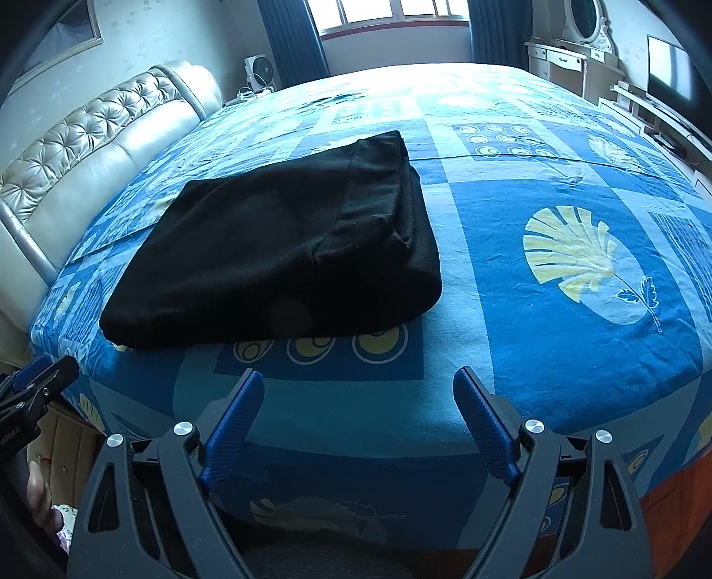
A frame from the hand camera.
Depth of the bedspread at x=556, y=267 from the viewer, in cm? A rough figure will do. The bedspread at x=556, y=267 sits about 16 centimetres away.
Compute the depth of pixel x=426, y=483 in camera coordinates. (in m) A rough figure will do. About 0.11 metres from the camera.
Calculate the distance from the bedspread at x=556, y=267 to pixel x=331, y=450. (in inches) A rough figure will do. ~7 inches
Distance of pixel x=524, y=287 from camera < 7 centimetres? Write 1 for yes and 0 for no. 0
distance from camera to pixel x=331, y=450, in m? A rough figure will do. The camera is 0.13 metres from pixel x=331, y=450.
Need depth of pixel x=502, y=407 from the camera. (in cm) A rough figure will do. Depth: 8 centimetres.
